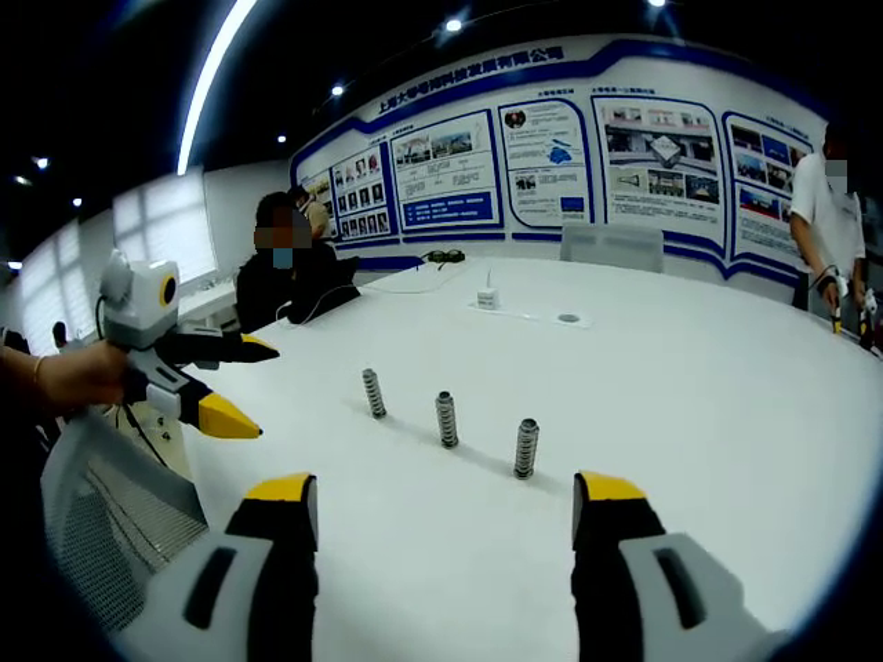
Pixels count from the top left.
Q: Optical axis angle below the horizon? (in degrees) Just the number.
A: 23
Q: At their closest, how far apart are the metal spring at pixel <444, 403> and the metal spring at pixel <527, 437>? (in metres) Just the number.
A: 0.064
